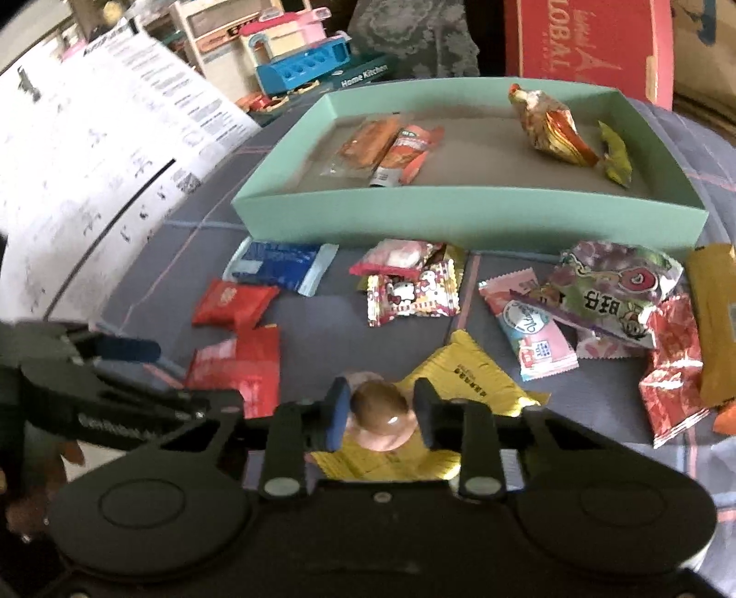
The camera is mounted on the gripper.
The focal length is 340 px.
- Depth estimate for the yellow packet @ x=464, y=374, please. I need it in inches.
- The depth is 6.8 in.
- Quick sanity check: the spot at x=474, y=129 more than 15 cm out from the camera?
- Yes.
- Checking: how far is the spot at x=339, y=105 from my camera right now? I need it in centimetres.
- It's about 40.2 cm away.
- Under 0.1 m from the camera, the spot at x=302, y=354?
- No.
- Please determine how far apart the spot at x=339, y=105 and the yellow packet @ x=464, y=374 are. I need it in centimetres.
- I'd say 39.1 cm.
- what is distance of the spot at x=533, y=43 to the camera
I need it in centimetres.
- Around 46.1 cm.
